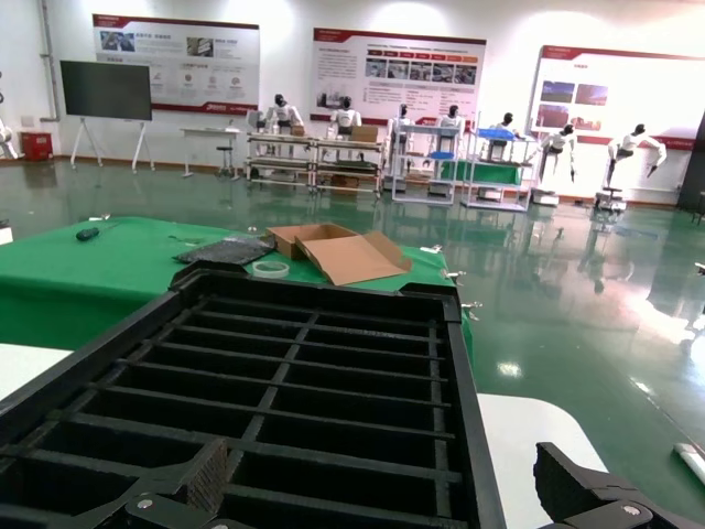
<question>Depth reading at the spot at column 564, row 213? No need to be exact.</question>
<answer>6.3 meters.</answer>
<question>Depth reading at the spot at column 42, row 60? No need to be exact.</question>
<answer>6.3 meters.</answer>
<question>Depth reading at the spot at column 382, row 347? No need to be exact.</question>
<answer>0.5 meters.</answer>
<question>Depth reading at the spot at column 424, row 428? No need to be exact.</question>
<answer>0.4 meters.</answer>
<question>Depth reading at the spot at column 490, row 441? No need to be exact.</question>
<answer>0.5 meters.</answer>
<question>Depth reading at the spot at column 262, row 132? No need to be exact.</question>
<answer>6.7 meters.</answer>
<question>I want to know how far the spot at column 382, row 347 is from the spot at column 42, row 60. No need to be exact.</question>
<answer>8.1 meters.</answer>
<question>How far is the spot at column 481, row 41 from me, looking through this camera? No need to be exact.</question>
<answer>6.4 meters.</answer>
